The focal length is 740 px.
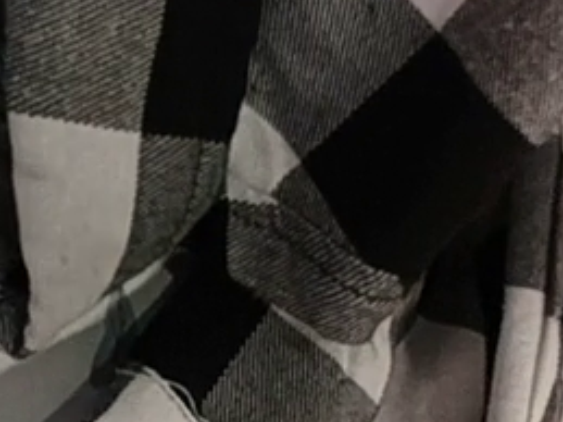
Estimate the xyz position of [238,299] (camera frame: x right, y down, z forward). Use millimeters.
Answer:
(-9, 19, 160)

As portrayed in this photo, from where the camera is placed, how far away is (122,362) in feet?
0.510

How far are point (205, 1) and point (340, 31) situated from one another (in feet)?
0.084

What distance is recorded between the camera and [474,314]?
18.6 cm

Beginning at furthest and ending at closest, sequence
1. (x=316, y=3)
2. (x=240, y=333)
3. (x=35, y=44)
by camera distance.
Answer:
(x=240, y=333) > (x=316, y=3) > (x=35, y=44)

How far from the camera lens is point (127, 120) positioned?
117mm

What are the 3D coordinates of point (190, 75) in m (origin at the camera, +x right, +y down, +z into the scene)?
(-0.015, -0.023, 0.123)

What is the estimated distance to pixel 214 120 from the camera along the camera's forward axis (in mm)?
129

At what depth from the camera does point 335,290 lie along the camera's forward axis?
0.139 meters

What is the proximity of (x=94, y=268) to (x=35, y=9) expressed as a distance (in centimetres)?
4.3

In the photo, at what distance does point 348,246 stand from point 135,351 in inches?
1.91

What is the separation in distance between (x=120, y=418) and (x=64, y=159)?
55 mm

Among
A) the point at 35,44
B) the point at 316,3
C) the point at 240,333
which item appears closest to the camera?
the point at 35,44

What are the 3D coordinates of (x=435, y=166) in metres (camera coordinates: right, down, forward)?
(0.028, -0.008, 0.130)

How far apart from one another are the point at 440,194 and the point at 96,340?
0.248ft

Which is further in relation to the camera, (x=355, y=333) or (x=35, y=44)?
(x=355, y=333)

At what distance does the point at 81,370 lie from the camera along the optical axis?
0.148 meters

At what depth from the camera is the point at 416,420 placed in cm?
18.2

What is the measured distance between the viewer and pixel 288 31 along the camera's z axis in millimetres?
132

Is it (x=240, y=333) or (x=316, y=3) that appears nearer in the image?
(x=316, y=3)

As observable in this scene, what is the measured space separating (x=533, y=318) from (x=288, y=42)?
3.52 inches

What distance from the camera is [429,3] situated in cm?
12.5
